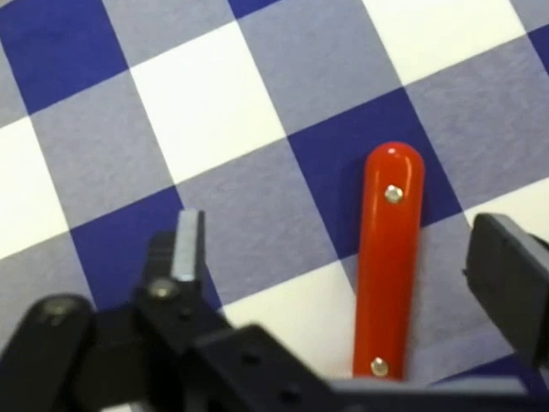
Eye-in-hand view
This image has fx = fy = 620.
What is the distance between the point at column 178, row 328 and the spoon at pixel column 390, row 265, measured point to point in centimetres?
Roughly 9.5 centimeters.
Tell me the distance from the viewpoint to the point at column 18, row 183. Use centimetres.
Roughly 21.4 centimeters.
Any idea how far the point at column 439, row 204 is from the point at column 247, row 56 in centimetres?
Roughly 7.9 centimeters.
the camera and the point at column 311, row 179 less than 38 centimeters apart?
Yes.
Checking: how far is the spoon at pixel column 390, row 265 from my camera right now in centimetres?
Roughly 18.8 centimeters.
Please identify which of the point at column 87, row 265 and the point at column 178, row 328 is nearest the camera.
The point at column 178, row 328.
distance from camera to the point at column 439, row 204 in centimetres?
Roughly 19.9 centimeters.
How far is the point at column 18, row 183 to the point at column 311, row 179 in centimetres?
Roughly 10.3 centimeters.
